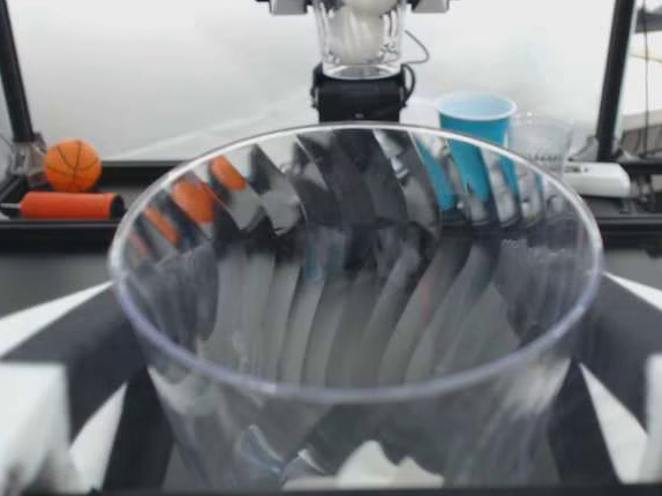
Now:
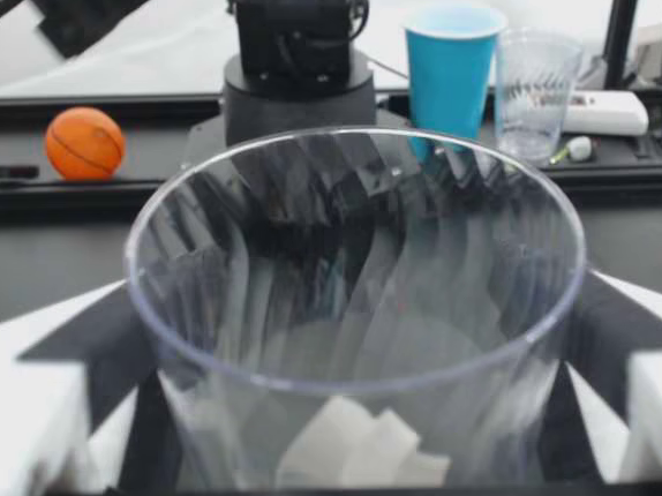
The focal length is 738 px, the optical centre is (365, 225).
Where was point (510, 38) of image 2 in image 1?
[518, 121]
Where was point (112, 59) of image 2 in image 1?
[205, 135]
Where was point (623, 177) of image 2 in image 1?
[606, 225]
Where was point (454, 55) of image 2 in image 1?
[475, 133]
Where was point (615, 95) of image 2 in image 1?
[604, 165]
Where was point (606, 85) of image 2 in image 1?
[598, 159]
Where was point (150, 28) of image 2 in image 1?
[234, 111]
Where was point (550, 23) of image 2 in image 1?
[554, 110]
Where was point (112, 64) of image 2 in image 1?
[205, 139]
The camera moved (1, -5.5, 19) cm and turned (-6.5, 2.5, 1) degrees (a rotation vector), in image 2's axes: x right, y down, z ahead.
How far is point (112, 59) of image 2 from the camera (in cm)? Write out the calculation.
In image 1: (205, 135)
Lens distortion: small
With the camera's turn undone = (205, 135) rotated by (6.5, -2.5, -1) degrees = (165, 50)
Disparity in x = 165 − 112 = 53 px
Pixels from centre = 165 − 365 = -200 px
Depth = (focal length × move right − pixels from centre × move ahead) ÷ disparity = (738 × 1 − (-200) × 19) ÷ 53 = (738 − (-3800)) ÷ 53 = 4538 ÷ 53 = 85.6 cm
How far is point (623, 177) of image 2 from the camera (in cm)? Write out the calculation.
In image 1: (606, 225)
Lens distortion: small
With the camera's turn undone = (606, 225) rotated by (6.5, -2.5, -1) degrees = (572, 138)
Disparity in x = 572 − 623 = -51 px
Pixels from centre = 572 − 365 = 207 px
Depth = (focal length × move right − pixels from centre × move ahead) ÷ disparity = (738 × 1 − 207 × 19) ÷ (-51) = (738 − 3933) ÷ (-51) = -3195 ÷ (-51) = 62.6 cm
